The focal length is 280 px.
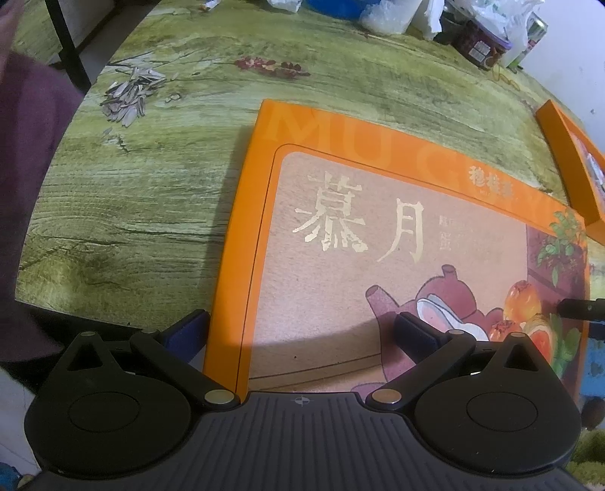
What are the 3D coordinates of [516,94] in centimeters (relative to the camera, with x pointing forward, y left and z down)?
(36.6, -40.8, -29.3)

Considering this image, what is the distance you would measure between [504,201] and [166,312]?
26.6 centimetres

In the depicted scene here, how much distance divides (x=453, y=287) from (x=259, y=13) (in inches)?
14.98

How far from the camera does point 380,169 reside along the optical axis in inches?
6.68

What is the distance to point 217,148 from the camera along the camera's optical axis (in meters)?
0.197

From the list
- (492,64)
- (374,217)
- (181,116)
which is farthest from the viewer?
(492,64)

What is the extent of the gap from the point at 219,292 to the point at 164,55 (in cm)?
26.2

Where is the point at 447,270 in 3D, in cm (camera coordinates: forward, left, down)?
(16.5, -9.2, 1.5)

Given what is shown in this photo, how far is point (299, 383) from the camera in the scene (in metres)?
0.130

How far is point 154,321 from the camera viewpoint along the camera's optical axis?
0.503 ft

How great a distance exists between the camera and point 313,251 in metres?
0.148

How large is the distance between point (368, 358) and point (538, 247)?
0.193 metres

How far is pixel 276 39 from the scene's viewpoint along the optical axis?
255 millimetres

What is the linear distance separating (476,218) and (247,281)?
0.539ft

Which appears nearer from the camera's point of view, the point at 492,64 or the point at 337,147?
the point at 337,147

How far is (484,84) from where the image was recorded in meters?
0.334

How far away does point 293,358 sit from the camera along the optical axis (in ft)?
0.435

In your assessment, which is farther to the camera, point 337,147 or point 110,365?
point 337,147

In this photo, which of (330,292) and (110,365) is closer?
(110,365)

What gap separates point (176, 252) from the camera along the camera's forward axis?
0.554 feet

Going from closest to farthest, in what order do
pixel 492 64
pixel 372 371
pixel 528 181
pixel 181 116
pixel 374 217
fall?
pixel 372 371, pixel 374 217, pixel 181 116, pixel 528 181, pixel 492 64

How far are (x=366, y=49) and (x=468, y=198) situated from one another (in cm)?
23.4

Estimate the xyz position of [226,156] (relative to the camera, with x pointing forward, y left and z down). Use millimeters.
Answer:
(197, 57, -68)
